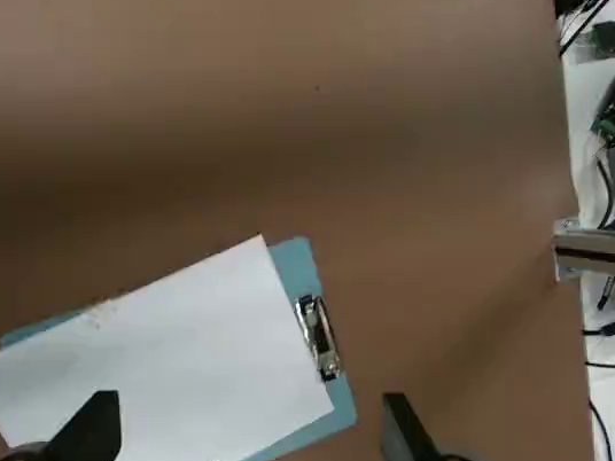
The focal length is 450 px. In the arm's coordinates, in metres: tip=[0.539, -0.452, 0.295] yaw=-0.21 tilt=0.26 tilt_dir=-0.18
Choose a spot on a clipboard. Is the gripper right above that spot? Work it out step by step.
Clipboard: at (292, 255)
Spot straight below the gripper: (198, 272)
Error right in the picture ≈ 0.096 m
Error up in the picture ≈ 0.014 m
Picture right, in the arm's axes = (cos(yaw), sin(yaw)) = (cos(-0.21), sin(-0.21)) = (0.978, -0.208)
Picture up, in the arm's axes = (-sin(yaw), cos(yaw)) = (0.208, 0.978)
Move = error right × picture right + error up × picture up = 0.096 × (0.978, -0.208) + 0.014 × (0.208, 0.978) = (0.097, -0.006) m
New position = tip + move = (0.539, -0.452) + (0.097, -0.006) = (0.636, -0.458) m
Distance to move = √(0.097² + (-0.006)²) = 0.097 m
Lined up (within 0.02 m)? 0.097 ≥ 0.02, so no
